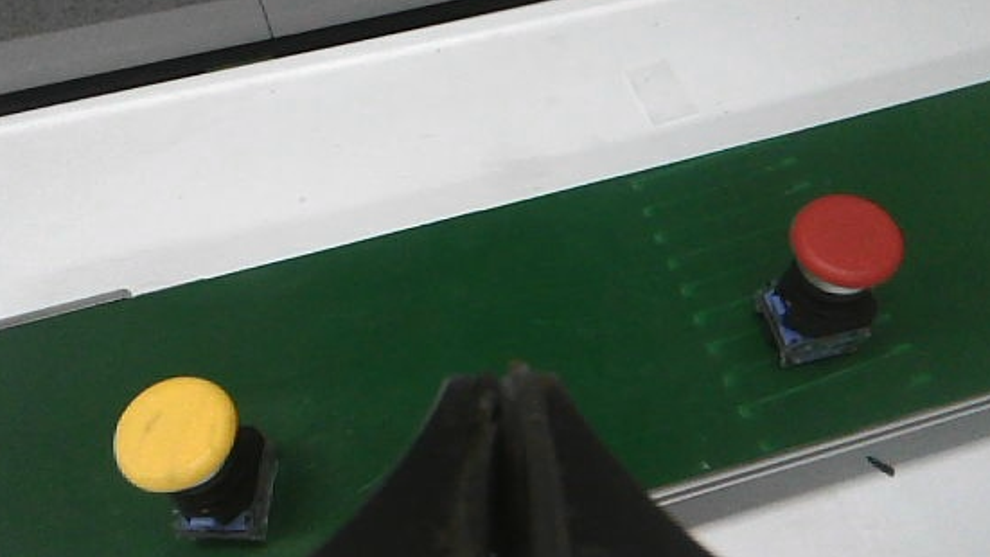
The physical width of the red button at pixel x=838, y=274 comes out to 0.039 metres.
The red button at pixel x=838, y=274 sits 0.317 metres from the camera.
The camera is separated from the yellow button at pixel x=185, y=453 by 0.287 metres.
